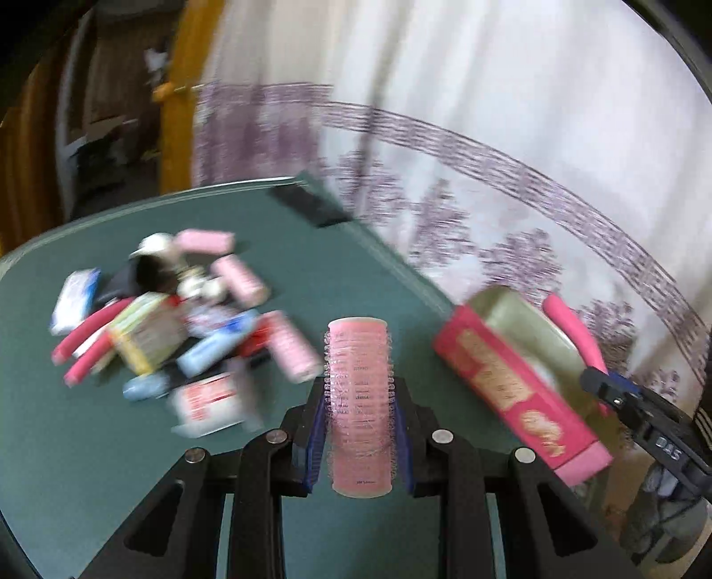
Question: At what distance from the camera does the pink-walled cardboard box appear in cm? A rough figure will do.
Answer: 21 cm

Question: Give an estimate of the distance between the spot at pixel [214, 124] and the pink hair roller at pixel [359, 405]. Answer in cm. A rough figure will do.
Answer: 64 cm

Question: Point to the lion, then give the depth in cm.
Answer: can't see any lion

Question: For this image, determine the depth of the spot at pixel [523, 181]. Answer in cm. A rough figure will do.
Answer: 26 cm

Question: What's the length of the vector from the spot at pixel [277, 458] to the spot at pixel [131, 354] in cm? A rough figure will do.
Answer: 18 cm

